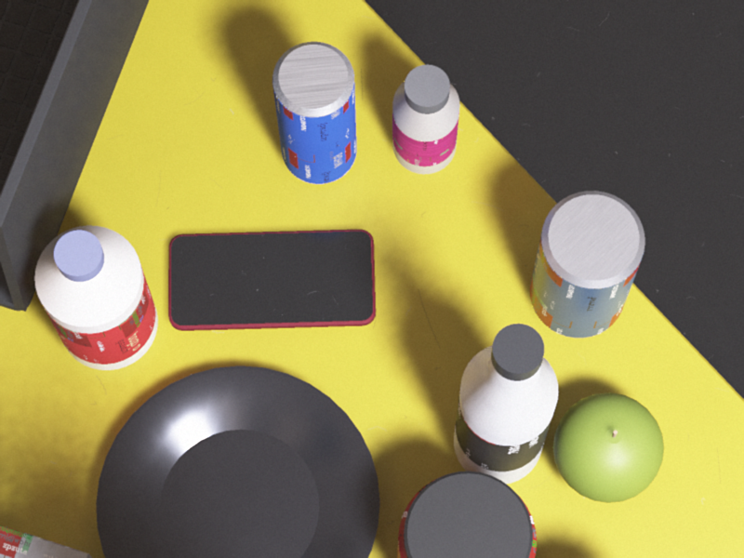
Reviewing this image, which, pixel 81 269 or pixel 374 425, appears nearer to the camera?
pixel 81 269

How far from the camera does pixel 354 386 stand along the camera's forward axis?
1.448m

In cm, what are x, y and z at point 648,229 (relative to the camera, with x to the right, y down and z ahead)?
(30.7, -5.5, 235.4)

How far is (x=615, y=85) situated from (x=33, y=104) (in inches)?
41.30

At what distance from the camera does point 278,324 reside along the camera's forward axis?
1.453 metres

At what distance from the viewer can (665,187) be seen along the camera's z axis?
236.9cm

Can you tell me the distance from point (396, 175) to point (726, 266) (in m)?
0.927

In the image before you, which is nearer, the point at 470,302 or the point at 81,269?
the point at 81,269

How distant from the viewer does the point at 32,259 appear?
4.631 feet

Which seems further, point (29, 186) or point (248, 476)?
point (248, 476)

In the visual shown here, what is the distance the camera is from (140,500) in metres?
1.415

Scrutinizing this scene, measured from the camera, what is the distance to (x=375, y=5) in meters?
2.438

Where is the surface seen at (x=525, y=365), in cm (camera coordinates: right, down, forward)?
(8.8, 4.9, 121.2)

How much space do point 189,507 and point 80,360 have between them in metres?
0.126

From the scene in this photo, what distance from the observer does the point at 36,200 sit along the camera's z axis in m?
1.355

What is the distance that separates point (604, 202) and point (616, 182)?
3.355 ft

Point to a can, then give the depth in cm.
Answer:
[315,112], 136.6 cm

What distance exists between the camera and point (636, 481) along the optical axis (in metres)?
1.373
